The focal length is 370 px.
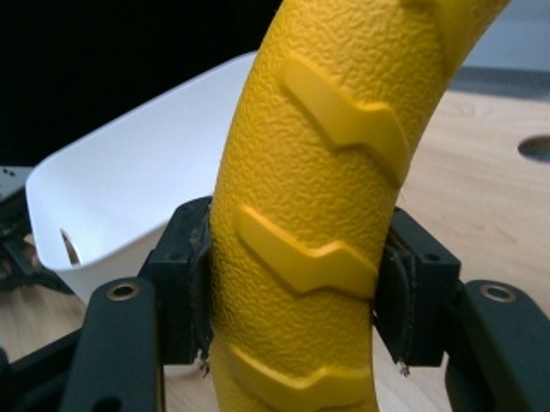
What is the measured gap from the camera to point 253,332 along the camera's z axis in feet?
0.250

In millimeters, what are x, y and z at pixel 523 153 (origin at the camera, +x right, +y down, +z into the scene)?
(248, -53, 386)

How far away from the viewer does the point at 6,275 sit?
347 mm

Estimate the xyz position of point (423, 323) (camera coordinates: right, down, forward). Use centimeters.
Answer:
(3.0, 2.4, 7.7)

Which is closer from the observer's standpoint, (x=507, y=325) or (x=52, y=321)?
(x=507, y=325)

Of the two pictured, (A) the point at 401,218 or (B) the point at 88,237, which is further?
(B) the point at 88,237

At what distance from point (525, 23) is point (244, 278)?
1.806 m

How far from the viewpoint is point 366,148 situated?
69 mm

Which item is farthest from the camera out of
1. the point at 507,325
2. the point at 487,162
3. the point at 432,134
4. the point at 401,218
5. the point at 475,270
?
the point at 432,134

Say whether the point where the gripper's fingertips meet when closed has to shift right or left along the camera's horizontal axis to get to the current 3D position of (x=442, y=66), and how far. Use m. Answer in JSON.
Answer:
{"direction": "right", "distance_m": 0.028}

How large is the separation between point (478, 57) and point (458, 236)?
5.310ft

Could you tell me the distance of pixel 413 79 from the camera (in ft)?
0.222

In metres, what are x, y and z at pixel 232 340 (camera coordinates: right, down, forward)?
(-0.009, 0.029, 0.079)

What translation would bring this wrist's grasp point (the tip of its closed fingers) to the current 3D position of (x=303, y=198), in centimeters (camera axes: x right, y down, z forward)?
(0.2, -0.8, -4.2)

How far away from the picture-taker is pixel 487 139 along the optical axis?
16.30 inches

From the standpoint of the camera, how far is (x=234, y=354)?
0.079 meters

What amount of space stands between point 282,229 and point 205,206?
0.106 ft

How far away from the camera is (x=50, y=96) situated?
1.179 meters

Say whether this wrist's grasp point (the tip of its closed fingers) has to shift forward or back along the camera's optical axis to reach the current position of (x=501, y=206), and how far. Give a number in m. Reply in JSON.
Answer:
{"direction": "forward", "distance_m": 0.228}

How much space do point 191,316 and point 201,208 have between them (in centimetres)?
3.1

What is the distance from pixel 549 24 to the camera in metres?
1.400

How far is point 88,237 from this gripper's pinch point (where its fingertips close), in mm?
299

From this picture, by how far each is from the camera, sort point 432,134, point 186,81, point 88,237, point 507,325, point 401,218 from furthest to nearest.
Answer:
point 186,81, point 432,134, point 88,237, point 401,218, point 507,325

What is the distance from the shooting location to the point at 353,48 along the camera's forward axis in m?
0.065

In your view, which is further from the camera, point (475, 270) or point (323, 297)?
point (475, 270)

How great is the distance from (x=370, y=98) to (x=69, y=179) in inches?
14.42

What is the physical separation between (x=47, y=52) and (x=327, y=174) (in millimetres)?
1363
